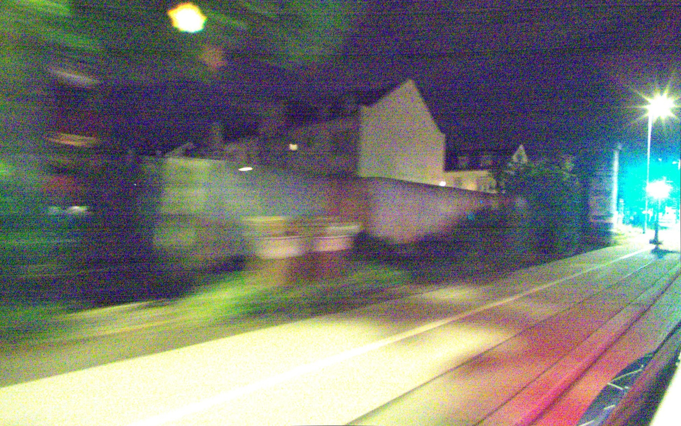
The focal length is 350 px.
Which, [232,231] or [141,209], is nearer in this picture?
[232,231]

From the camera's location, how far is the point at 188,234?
17.5ft

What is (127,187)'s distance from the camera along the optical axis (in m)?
6.83

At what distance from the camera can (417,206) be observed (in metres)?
8.02

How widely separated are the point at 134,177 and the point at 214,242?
2925mm

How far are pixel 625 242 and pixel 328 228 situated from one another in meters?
16.1

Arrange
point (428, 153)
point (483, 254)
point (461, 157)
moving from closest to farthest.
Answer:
point (483, 254) → point (428, 153) → point (461, 157)

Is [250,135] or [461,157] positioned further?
[461,157]

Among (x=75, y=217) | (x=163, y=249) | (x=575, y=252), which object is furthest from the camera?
(x=575, y=252)

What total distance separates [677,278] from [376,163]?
16354 millimetres

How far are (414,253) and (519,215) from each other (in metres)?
3.98

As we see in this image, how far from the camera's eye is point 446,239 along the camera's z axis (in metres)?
8.42

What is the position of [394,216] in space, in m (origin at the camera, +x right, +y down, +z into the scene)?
(1.25, 0.15, 7.51)

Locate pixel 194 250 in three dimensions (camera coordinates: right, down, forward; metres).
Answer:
(-2.13, 0.61, 5.31)

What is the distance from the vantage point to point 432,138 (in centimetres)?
2745

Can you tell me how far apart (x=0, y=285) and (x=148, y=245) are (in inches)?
99.2

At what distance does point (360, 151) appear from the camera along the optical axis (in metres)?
21.8

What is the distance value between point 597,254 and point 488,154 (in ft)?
103

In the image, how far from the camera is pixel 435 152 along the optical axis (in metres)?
27.7

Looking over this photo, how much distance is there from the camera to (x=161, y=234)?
6.02 metres

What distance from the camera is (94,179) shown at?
21.2 feet

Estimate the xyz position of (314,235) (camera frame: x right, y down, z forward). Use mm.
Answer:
(-320, 388, 5280)
